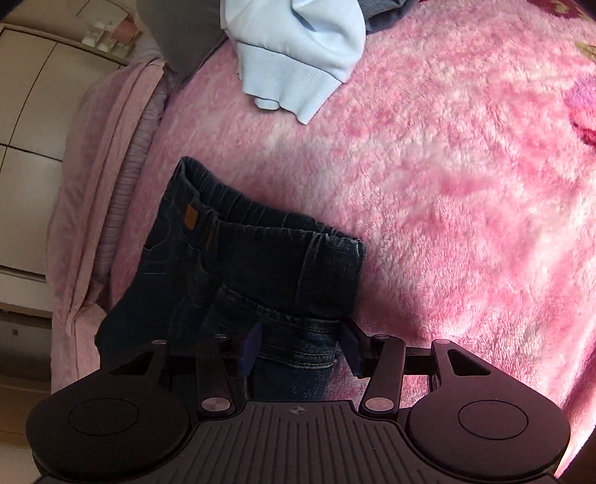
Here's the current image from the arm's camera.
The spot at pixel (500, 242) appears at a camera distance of 11.1 cm.
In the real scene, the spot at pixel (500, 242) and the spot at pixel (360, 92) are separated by 15.6 cm, point to point.
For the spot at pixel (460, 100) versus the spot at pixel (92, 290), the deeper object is the spot at pixel (92, 290).
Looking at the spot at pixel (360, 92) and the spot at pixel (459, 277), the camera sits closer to the spot at pixel (459, 277).
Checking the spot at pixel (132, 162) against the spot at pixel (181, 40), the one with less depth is the spot at pixel (181, 40).
